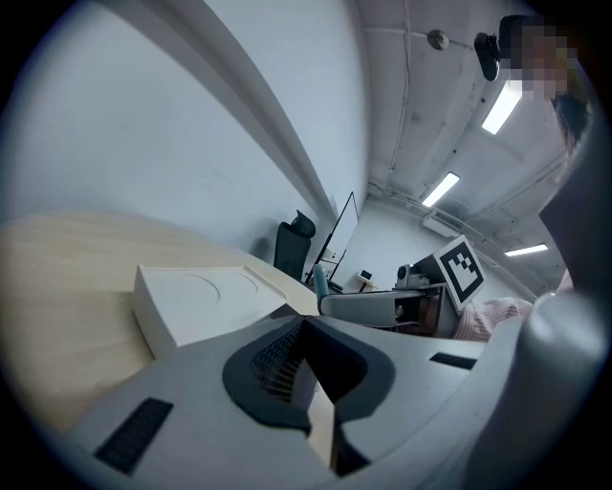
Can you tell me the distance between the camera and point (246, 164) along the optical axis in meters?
0.72

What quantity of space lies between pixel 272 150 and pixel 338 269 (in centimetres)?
352.4

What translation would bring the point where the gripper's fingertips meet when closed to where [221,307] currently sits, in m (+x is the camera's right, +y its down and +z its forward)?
(-0.123, 0.038, 0.064)

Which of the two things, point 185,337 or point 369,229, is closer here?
point 185,337

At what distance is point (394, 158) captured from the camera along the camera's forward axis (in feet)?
6.75

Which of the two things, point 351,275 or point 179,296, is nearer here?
point 179,296

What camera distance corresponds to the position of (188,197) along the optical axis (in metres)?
0.54

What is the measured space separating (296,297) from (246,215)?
648 mm

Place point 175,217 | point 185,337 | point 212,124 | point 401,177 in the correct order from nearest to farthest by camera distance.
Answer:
point 185,337
point 212,124
point 175,217
point 401,177

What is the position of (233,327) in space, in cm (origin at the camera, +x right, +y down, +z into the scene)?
(-8.6, 10.6, 15.2)

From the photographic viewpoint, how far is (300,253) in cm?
127.3

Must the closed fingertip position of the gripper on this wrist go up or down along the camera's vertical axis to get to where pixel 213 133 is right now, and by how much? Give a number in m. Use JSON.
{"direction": "up", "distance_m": 0.534}

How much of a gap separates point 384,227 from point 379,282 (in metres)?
1.51

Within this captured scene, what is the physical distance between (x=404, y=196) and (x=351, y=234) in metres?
1.92

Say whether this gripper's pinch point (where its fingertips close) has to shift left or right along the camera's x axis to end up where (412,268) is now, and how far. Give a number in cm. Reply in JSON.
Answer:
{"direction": "right", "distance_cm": 13.8}

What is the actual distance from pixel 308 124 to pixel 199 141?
0.63 metres

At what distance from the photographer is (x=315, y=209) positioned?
1726 mm

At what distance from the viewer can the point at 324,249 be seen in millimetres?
1548

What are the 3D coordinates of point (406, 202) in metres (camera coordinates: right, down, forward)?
(2.536, -0.972, 3.061)

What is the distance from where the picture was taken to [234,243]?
92.2cm

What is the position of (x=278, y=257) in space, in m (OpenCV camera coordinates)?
(-0.180, 0.115, 1.006)

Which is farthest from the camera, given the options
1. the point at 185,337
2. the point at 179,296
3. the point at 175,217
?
the point at 175,217

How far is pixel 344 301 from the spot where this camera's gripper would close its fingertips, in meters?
0.04

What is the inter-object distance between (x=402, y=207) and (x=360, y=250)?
68.91 inches

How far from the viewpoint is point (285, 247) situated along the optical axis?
1064 mm

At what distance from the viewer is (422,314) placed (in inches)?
4.33
